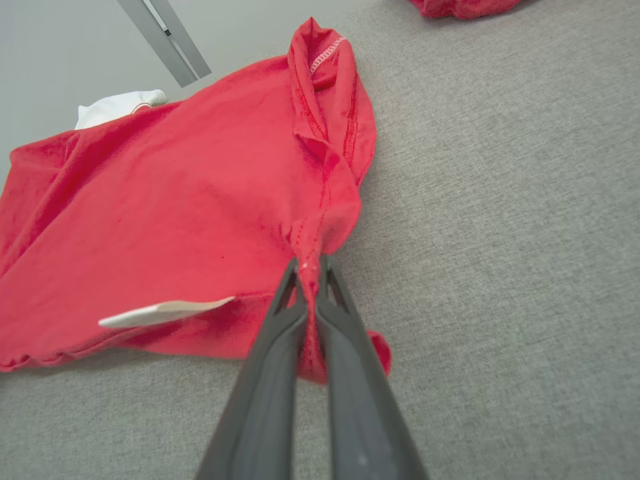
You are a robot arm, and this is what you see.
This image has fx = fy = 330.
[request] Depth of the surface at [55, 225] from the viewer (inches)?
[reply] Roughly 9.7in.
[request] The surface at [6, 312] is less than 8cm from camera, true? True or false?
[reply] False
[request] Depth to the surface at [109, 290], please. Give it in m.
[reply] Roughly 0.193m.
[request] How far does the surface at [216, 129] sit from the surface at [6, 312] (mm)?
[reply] About 196mm apart.
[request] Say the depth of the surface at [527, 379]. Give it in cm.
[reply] Somewhere near 12.0cm.
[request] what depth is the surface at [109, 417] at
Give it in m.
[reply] Its depth is about 0.166m.
